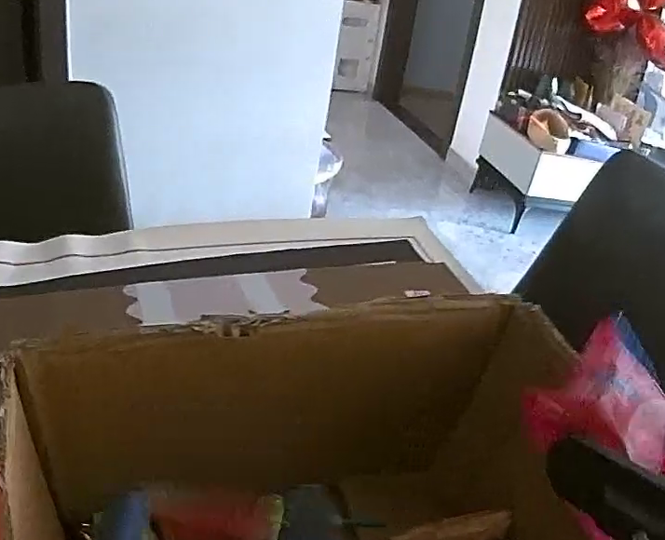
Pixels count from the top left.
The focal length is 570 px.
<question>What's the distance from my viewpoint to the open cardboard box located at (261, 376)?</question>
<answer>9.2 inches</answer>
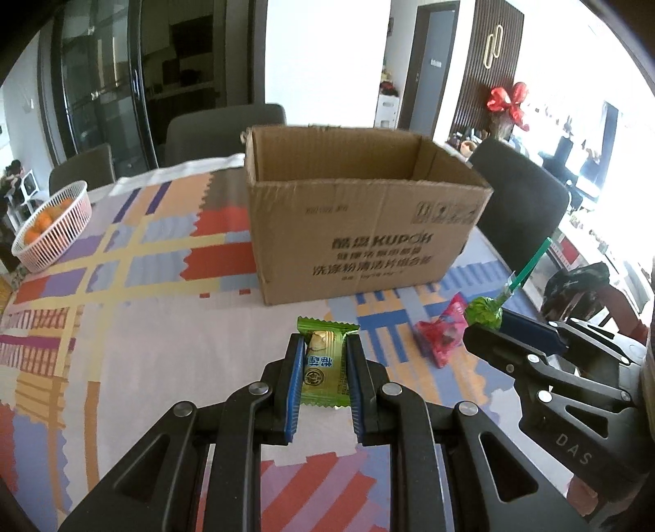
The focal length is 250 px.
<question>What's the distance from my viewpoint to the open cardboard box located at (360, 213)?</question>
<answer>7.7 inches</answer>
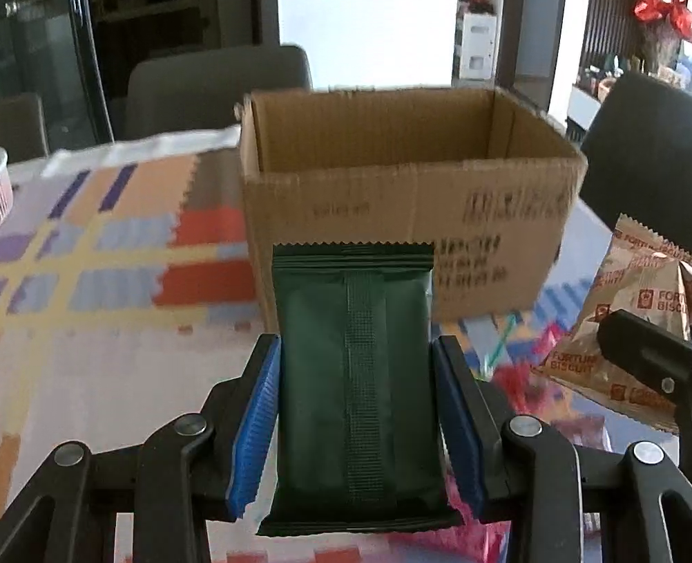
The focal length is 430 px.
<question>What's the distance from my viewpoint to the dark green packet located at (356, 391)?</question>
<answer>4.5 inches</answer>
